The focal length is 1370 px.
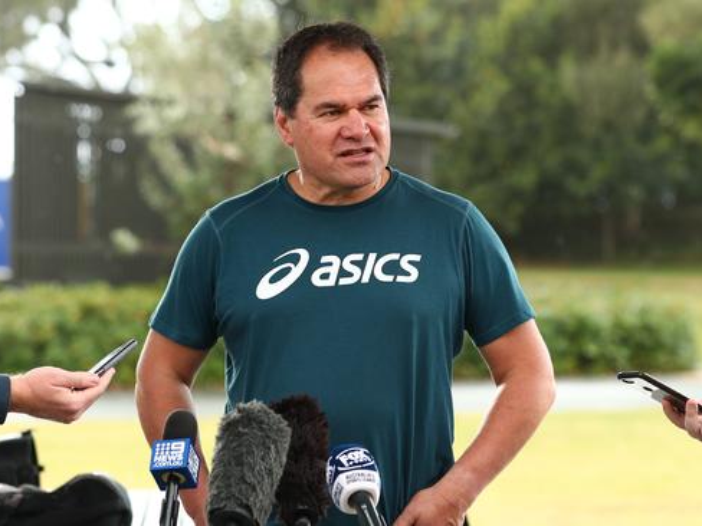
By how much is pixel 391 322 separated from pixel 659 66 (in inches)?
823

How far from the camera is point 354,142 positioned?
2.14 metres

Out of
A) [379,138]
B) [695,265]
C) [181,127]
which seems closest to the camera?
[379,138]

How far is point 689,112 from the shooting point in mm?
22772

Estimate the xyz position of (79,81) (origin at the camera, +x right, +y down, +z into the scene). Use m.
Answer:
(-4.68, -3.14, 23.61)

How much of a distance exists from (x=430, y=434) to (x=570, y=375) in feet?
30.1

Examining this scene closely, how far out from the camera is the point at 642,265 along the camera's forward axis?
29.0 meters

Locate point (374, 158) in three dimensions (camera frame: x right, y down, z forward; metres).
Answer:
(0.04, -0.16, 2.14)

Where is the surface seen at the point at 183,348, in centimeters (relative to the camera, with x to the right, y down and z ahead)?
(-28, 14, 227)

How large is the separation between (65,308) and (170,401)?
8354 millimetres

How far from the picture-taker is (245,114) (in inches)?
549

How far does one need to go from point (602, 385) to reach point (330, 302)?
8.78 meters

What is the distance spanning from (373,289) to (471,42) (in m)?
21.2

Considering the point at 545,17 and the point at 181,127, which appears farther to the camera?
the point at 545,17

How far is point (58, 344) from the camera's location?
397 inches

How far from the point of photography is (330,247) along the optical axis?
2176 mm

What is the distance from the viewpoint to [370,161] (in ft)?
7.03

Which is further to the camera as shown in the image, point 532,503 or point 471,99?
point 471,99

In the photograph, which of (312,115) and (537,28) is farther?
(537,28)

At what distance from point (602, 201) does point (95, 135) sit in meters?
14.7

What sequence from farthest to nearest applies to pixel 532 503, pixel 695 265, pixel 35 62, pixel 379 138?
1. pixel 695 265
2. pixel 35 62
3. pixel 532 503
4. pixel 379 138

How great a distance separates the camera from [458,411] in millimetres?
8758

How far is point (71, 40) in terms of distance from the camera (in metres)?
23.1
